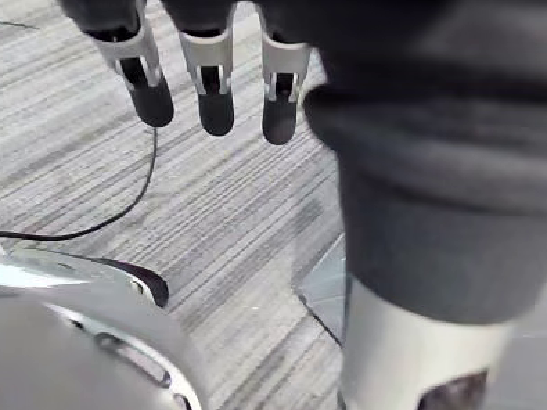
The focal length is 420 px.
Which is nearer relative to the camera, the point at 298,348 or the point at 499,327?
the point at 499,327

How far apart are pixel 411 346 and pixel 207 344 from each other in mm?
549

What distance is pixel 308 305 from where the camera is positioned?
2.066 ft

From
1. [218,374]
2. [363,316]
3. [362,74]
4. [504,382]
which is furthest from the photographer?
[218,374]

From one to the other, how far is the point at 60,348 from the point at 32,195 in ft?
1.542

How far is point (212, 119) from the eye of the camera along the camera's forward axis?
0.165 m

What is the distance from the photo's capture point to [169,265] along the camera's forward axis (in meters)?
0.592

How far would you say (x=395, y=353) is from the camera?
0.222 ft

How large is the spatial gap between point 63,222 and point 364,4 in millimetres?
598

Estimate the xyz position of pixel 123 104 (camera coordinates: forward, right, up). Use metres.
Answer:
(0.641, -0.227, 0.152)

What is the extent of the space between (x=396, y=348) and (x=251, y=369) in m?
0.560

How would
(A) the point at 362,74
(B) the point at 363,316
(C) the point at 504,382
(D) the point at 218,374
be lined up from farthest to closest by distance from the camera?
(D) the point at 218,374, (C) the point at 504,382, (B) the point at 363,316, (A) the point at 362,74

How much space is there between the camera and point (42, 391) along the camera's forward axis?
14.3 centimetres

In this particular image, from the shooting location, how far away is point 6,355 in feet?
0.463

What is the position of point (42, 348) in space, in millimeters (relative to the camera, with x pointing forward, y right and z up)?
(157, -86, -53)

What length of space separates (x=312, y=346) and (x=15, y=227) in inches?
17.18

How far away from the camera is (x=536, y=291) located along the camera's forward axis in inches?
2.42

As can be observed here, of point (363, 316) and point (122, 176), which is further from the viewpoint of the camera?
point (122, 176)

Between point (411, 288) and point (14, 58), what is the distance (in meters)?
0.708

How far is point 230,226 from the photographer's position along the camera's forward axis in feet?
2.096

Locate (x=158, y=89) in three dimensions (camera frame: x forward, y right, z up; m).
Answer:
(0.166, -0.045, 0.045)

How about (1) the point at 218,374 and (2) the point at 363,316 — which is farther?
(1) the point at 218,374

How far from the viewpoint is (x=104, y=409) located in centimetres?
15.9
